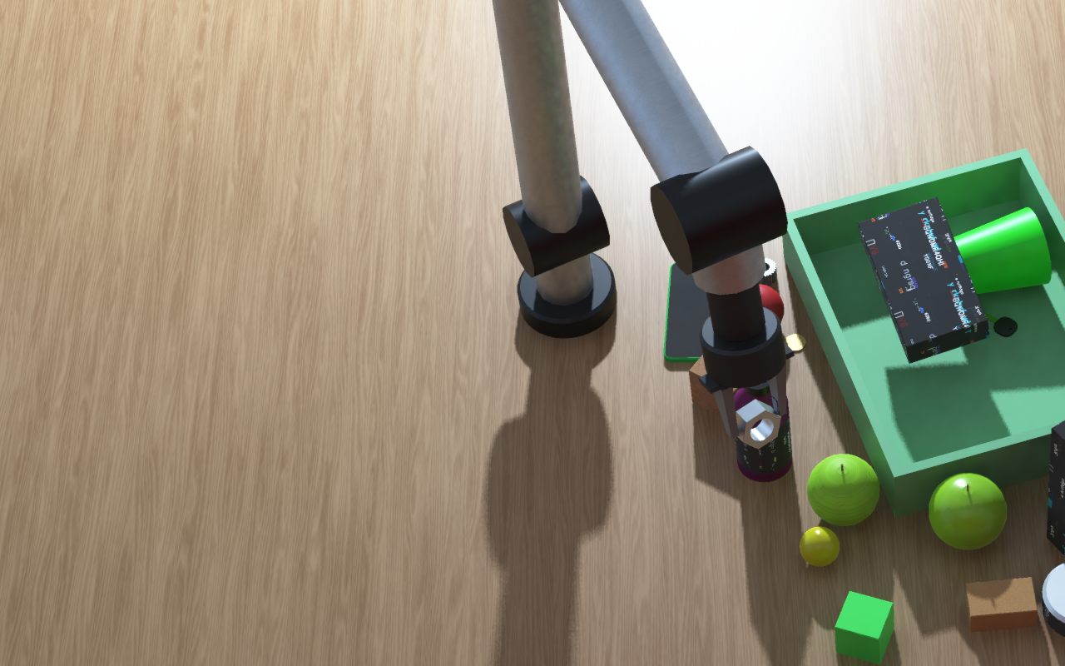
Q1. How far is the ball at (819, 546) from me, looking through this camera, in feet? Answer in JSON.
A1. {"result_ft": 9.8}

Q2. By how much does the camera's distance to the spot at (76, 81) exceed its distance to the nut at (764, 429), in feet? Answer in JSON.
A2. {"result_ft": 3.1}

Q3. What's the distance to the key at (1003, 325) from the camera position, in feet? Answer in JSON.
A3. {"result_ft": 10.4}

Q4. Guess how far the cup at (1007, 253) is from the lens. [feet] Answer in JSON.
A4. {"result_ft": 10.3}

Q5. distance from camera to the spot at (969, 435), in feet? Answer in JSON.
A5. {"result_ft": 10.1}

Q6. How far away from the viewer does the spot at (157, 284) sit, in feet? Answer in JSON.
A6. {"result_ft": 11.1}

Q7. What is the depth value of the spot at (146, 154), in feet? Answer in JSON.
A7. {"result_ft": 11.6}

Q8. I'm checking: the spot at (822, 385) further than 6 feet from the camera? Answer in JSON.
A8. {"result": true}

